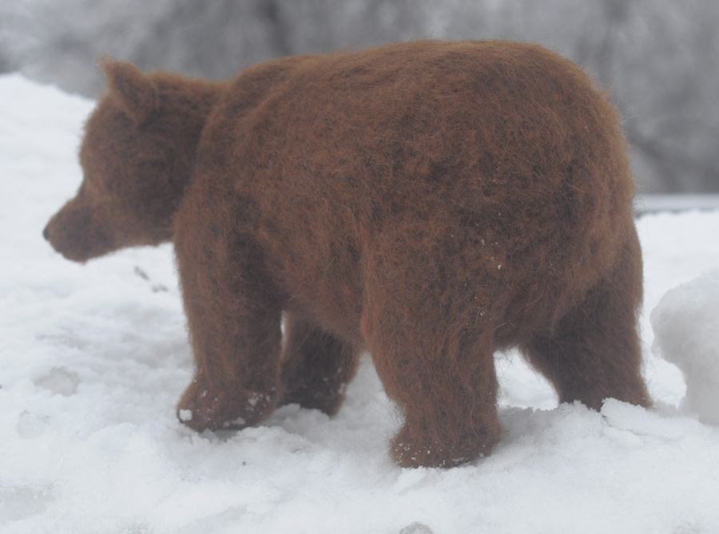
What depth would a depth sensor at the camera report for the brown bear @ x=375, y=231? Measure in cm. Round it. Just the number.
30
